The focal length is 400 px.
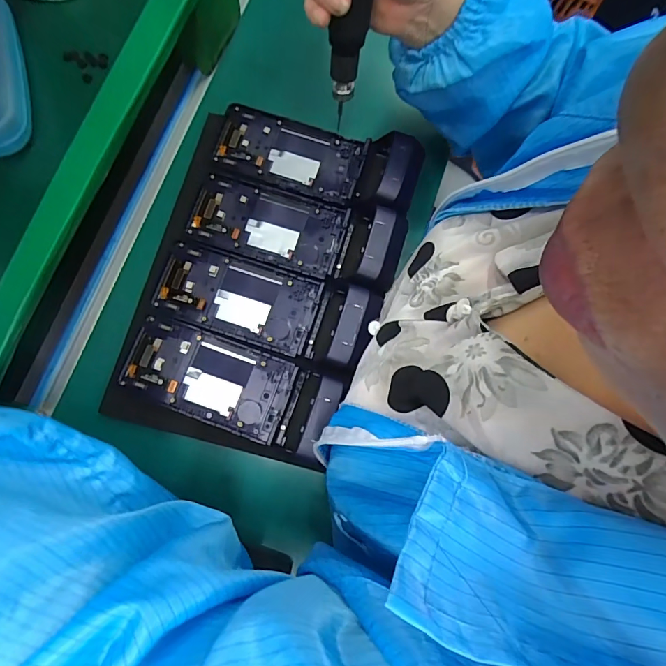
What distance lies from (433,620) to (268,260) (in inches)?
13.95

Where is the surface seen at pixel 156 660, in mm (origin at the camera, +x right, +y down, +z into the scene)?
(-79, 145, 183)

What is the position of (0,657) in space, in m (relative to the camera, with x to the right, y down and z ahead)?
(-0.135, 0.131, 0.164)

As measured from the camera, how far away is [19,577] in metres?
0.18

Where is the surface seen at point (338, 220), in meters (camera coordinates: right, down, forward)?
(0.005, -0.123, 0.434)

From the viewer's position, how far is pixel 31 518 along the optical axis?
0.20 meters

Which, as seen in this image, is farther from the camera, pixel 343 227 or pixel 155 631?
pixel 343 227

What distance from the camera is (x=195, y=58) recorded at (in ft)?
1.50

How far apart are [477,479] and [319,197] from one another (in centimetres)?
35.1

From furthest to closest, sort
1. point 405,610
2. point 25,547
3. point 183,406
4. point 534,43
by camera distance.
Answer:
point 183,406 → point 534,43 → point 25,547 → point 405,610

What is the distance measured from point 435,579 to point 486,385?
9.9 cm

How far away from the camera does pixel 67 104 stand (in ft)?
1.13

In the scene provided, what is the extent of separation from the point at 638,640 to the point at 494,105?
0.36m

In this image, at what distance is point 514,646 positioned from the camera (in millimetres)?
125

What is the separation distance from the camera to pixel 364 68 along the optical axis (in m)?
0.50

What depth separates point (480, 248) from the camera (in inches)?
11.08

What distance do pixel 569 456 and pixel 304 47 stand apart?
46.9cm

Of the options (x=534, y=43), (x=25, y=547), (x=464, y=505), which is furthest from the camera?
(x=534, y=43)

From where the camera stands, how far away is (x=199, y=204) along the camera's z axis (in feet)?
1.41

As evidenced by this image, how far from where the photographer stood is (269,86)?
1.628 ft

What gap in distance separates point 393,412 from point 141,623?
161 mm

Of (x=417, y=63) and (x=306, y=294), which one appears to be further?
(x=306, y=294)

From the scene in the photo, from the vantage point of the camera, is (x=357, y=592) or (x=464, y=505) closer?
(x=464, y=505)
